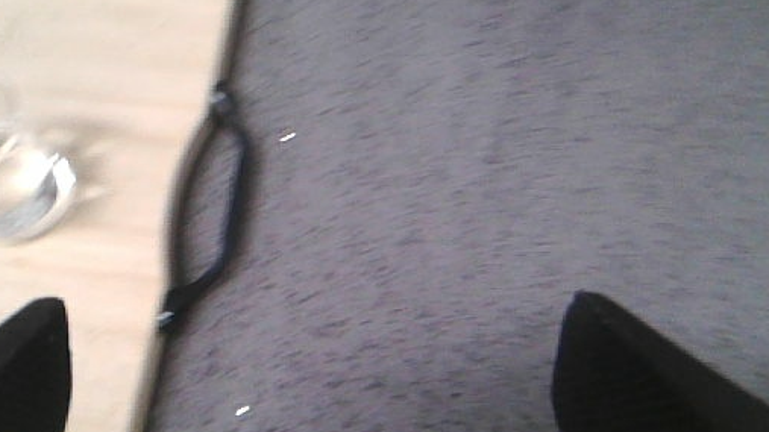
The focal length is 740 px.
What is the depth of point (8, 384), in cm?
9.3
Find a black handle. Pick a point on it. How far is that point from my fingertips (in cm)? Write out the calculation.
Where the fingertips would meet: at (330, 349), depth ≈ 11.7 cm
Black handle: at (184, 296), depth ≈ 28.8 cm
Forward = object depth - fingertip depth = 28.8 - 11.7 = 17.1 cm
Right of the fingertips ≈ -5.5 cm
Down from the fingertips ≈ 2.6 cm
Total distance = sqrt(forward^2 + right^2 + down^2) = sqrt(17.1^2 + (-5.5)^2 + 2.6^2) = 18.1 cm
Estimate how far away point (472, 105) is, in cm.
34.1
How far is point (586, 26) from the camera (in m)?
0.359
